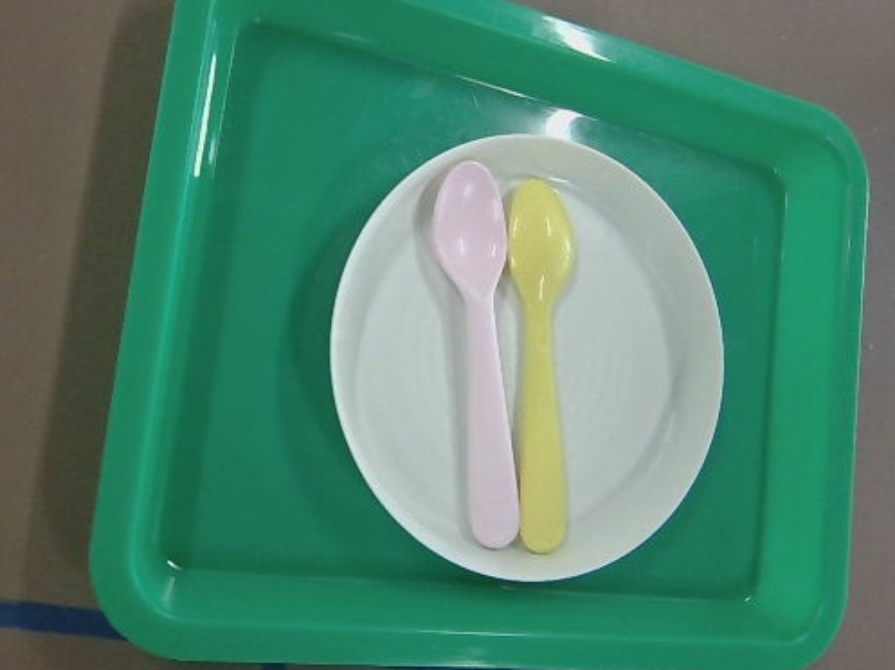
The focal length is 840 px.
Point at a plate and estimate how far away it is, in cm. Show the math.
Position in the image: (636, 379)
Edge pixels: (526, 134), (526, 580)
Size in the image = 580 - 134 = 446 px
Physical size ~ 18.7 cm
Depth = focal length * physical size / size in the image = 840 * 18.7 / 446 = 35.2 cm
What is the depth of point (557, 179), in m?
0.37
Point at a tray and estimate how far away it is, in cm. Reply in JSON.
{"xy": [175, 416], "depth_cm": 31.8}
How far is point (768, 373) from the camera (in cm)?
41.5
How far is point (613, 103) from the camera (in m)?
0.38
